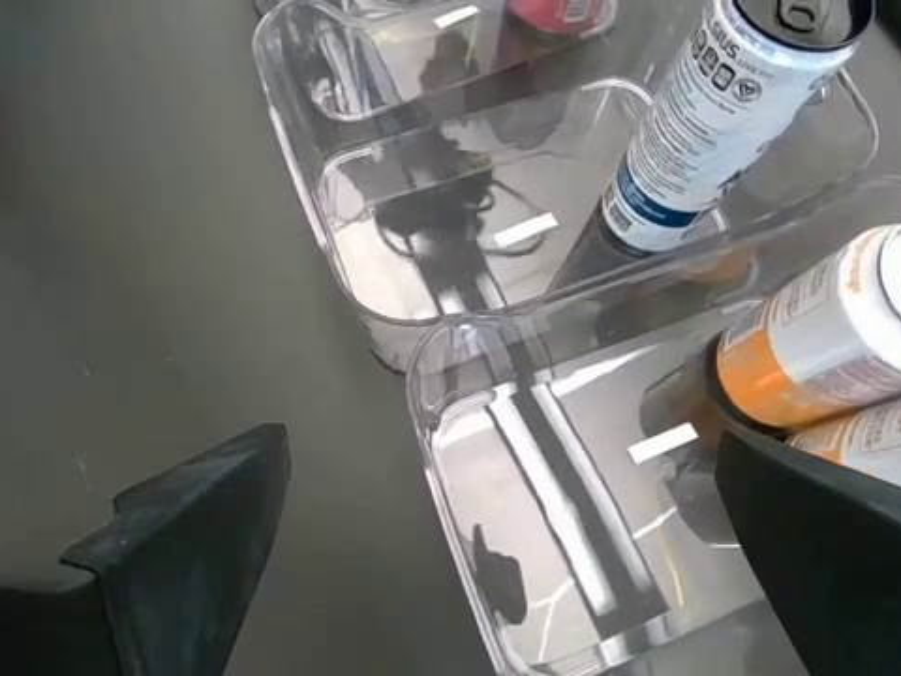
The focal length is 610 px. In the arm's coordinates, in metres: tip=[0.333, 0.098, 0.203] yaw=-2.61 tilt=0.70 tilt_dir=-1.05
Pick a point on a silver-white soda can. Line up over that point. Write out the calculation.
Silver-white soda can: pixel (766, 49)
Going straight down, the gripper lands at: (468, 515)
Gap right in the picture ≈ 0.105 m
Gap up in the picture ≈ 0.155 m
Picture right, in the arm's axes = (cos(yaw), sin(yaw)) = (cos(-2.61), sin(-2.61)) = (-0.862, -0.507)
Picture up, in the arm's axes = (-sin(yaw), cos(yaw)) = (0.507, -0.862)
Move = gap right · picture right + gap up · picture up = 0.105 · (-0.862, -0.507) + 0.155 · (0.507, -0.862) = (-0.012, -0.187) m
New position = tip + move = (0.333, 0.098) + (-0.012, -0.187) = (0.321, -0.089) m
Length of the move = √((-0.012)² + (-0.187)²) = 0.187 m
Lined up before moving (within 0.02 m)? 0.187 ≥ 0.02, so no
